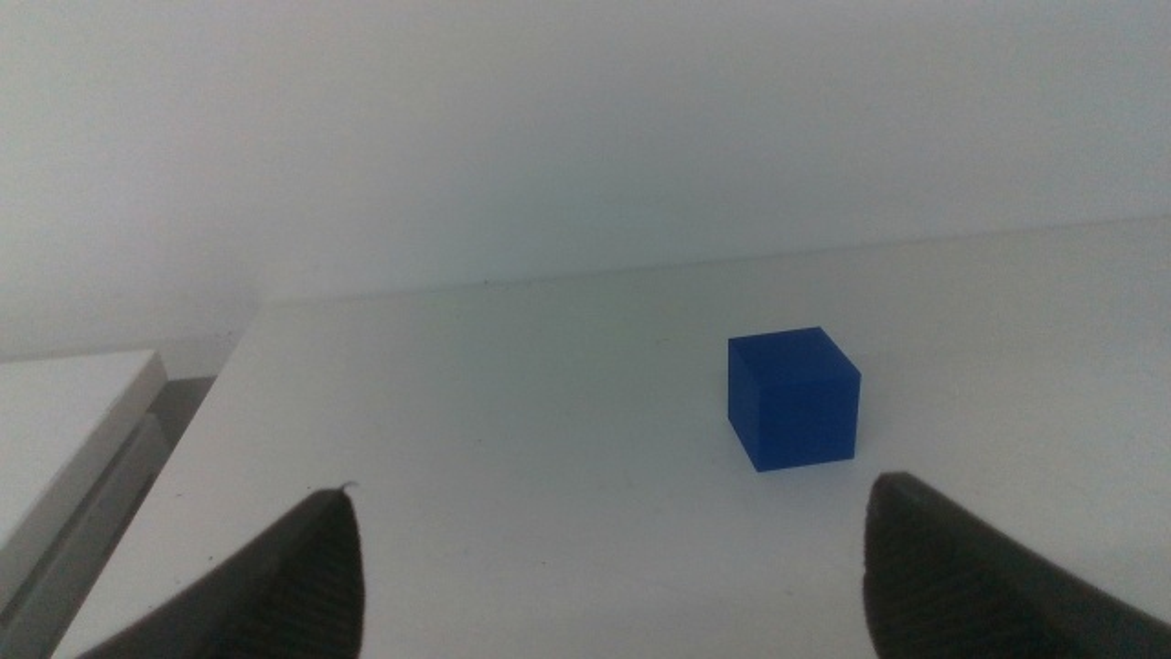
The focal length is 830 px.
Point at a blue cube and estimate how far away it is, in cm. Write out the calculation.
Location: (794, 381)
Edge pixels: (785, 331), (803, 463)
Apparent size = √((803 - 785)² + (463 - 331)²) = 133 px
Actual size ≈ 6.7 cm
Depth = focal length × actual size / apparent size = 830 × 6.7 / 133 = 41.8 cm
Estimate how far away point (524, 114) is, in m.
0.580
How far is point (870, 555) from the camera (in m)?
0.116
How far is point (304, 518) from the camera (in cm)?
10.4
